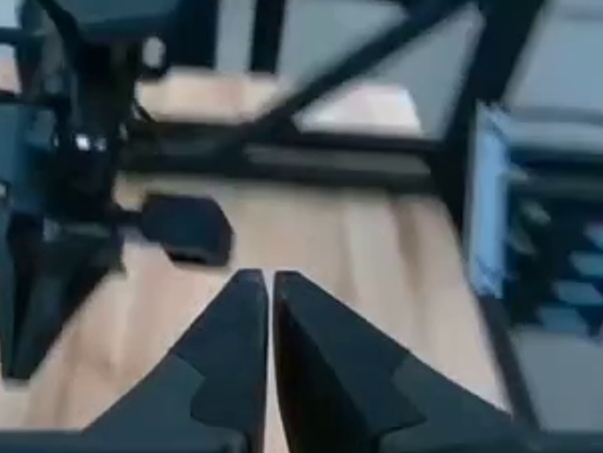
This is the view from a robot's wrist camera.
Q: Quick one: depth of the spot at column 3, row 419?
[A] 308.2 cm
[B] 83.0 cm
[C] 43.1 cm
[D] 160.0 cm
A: C
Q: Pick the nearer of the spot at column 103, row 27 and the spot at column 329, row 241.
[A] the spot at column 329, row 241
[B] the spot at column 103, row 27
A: B
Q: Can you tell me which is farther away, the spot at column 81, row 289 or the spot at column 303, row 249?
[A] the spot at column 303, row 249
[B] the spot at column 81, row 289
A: A
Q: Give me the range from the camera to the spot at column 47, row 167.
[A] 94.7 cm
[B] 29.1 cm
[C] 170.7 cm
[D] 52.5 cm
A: B
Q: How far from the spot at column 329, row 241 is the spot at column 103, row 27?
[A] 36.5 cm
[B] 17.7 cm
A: A
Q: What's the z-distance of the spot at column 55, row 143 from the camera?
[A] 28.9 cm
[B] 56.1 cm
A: A
